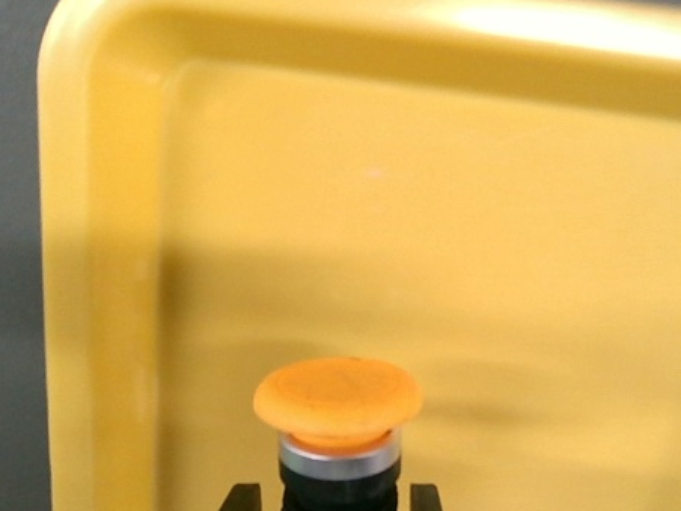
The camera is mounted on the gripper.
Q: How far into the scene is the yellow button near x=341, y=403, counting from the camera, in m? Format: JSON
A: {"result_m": 0.133}
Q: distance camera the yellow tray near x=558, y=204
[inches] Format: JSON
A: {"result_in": 7.4}
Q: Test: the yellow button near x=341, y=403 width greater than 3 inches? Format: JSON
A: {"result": false}
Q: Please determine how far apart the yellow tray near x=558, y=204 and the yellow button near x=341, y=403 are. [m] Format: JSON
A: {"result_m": 0.105}
